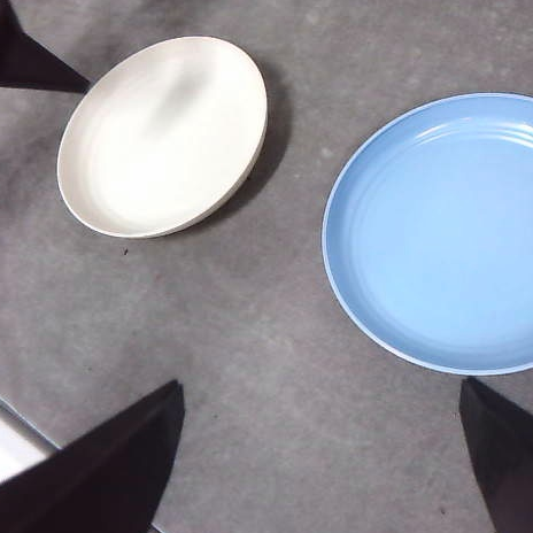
### How far should the end effector advance along its axis to be level with the white plate near (163,140)?
37.7 cm

### How far would the fingers have to move in a straight line to touch the blue plate near (485,221)?
26.7 cm

### teleop check: sideways distance from claw to the white plate near (163,140)?
left by 14.3 cm

